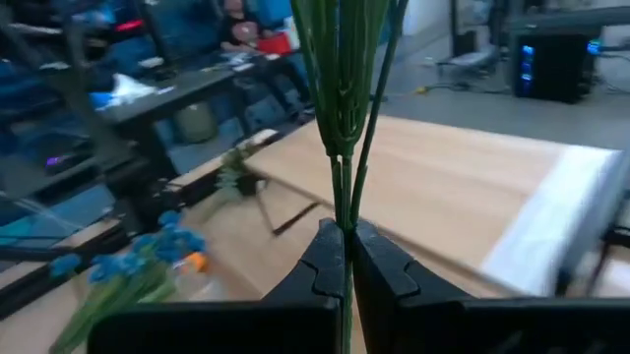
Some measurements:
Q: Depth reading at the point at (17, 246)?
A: Roughly 0.5 meters
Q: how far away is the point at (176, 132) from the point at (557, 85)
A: Roughly 3.6 meters
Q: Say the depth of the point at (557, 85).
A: Roughly 2.3 meters
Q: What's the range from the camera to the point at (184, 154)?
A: Roughly 3.4 meters
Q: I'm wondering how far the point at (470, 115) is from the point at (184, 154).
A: Roughly 2.8 meters
